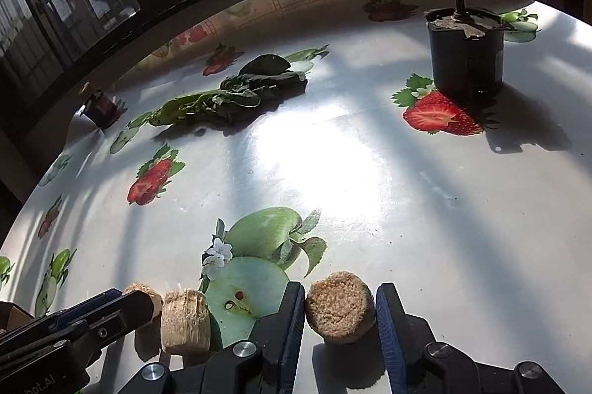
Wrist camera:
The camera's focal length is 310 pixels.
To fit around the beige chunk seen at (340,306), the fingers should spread three centimetres.
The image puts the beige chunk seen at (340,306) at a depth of twelve centimetres.
